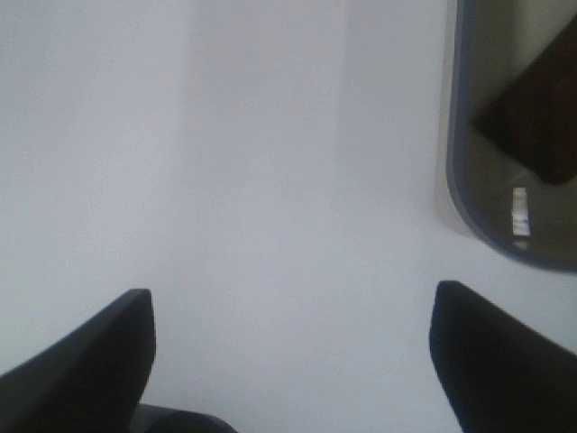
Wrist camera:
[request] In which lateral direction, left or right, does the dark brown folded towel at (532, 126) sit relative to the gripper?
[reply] Going by the photo, right.
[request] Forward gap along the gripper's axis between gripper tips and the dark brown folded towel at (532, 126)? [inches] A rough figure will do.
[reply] Something like 11 inches.
